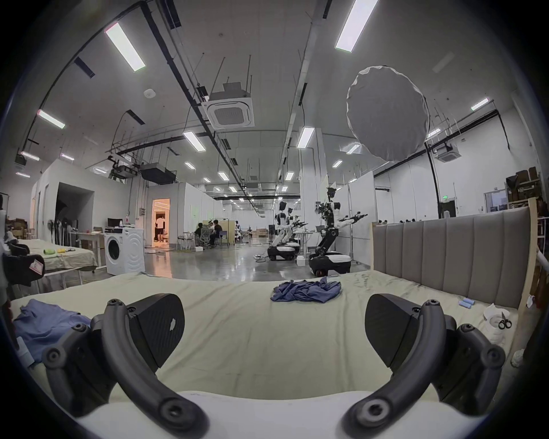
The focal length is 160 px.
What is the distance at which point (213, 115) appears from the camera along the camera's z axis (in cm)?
295.8

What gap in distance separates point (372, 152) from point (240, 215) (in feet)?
24.618

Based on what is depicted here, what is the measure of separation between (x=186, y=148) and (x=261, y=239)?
5.826 meters

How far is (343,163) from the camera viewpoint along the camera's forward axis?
26.332ft

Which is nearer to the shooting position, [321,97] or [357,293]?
[357,293]

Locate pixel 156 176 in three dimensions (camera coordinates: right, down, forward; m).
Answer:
(-5.242, -1.961, 5.881)

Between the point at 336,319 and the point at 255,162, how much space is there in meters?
9.050

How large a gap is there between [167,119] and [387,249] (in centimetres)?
768.6

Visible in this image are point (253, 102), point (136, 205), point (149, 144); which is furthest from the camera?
point (136, 205)

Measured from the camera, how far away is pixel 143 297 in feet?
1.933

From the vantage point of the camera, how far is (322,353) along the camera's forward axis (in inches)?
12.79

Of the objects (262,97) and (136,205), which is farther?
(136,205)

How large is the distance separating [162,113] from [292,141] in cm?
589.7

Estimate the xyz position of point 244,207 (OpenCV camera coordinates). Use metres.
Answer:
(-1.521, -0.661, 8.352)

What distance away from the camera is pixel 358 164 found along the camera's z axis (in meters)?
8.133

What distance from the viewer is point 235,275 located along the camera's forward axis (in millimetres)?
2894

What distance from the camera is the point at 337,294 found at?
72.3 cm

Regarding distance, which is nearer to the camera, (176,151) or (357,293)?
(357,293)

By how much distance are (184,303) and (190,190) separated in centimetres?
773.7

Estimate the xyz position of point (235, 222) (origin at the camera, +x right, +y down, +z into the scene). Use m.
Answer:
(-1.875, 0.132, 7.684)

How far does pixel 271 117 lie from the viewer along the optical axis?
18.801 ft

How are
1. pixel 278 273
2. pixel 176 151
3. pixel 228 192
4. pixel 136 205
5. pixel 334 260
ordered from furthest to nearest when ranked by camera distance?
pixel 228 192, pixel 176 151, pixel 136 205, pixel 278 273, pixel 334 260

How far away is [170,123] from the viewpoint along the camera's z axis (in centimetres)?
511.6
